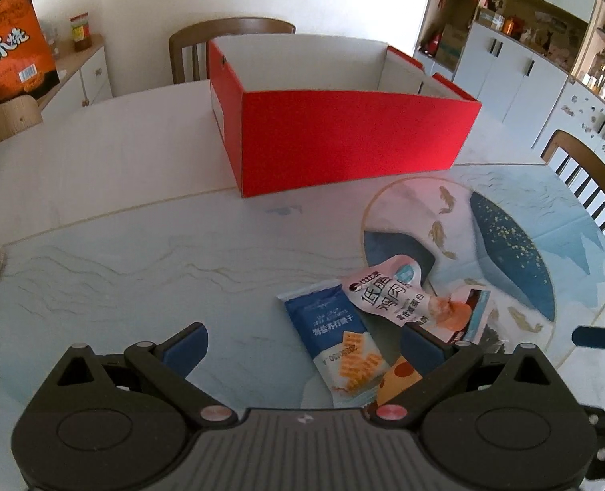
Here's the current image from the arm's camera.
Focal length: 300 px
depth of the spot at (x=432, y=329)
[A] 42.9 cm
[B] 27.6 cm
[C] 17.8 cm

C

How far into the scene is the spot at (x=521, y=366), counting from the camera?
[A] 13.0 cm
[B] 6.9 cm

B

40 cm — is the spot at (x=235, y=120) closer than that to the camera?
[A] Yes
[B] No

A

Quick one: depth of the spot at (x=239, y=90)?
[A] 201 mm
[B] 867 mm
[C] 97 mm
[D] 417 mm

A

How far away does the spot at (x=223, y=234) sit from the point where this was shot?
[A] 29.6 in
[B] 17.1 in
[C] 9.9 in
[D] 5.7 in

C

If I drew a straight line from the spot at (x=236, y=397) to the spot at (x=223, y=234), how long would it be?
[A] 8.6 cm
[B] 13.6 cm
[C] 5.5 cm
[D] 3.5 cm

B

